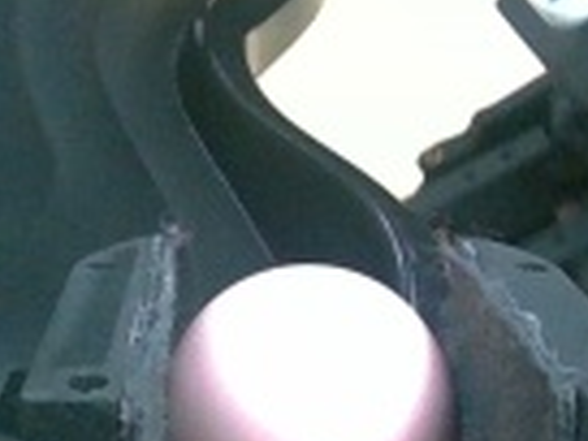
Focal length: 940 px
Guess how far the spot at (348, 425) is from the lens. 0.089m.
Guess how far the spot at (577, 244) is from the lens. 0.210m.
Guess how far the spot at (348, 322) is from the lens. 0.097m.
Guess how far the spot at (261, 317) is from the lens. 0.096m.
Guess how far the spot at (438, 417) is from the lens. 0.095m.
